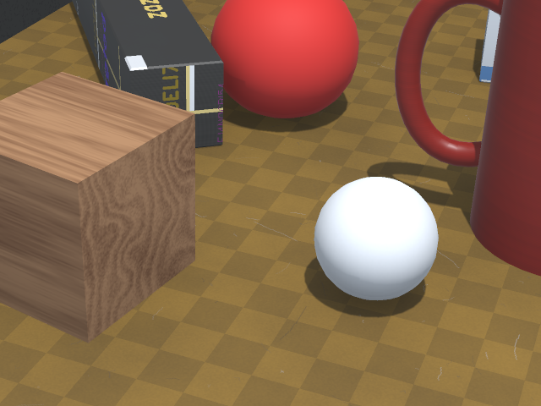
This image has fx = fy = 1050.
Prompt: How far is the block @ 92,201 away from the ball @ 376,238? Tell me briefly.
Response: Somewhere around 92 millimetres.

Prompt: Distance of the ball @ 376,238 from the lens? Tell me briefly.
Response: 341 millimetres.

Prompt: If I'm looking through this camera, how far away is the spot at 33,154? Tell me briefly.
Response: 326 millimetres, roughly.

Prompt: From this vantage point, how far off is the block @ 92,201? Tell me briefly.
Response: That's 321 millimetres.

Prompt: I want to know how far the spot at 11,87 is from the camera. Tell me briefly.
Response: Roughly 512 millimetres.

